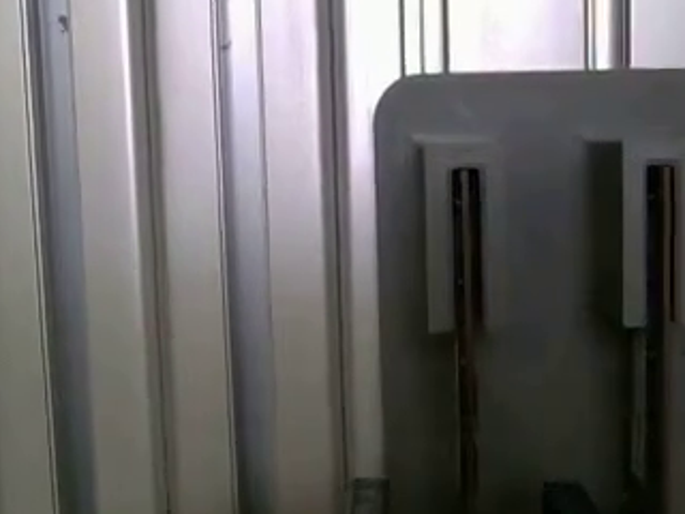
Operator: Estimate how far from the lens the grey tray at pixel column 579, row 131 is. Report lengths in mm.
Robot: 169 millimetres
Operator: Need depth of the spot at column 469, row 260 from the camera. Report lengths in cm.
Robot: 16.3 centimetres
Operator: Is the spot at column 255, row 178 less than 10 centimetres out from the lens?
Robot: no
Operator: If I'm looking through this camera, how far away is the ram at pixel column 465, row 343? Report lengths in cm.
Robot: 17.0 centimetres
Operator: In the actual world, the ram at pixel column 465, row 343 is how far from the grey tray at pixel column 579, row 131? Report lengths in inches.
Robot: 1.9 inches
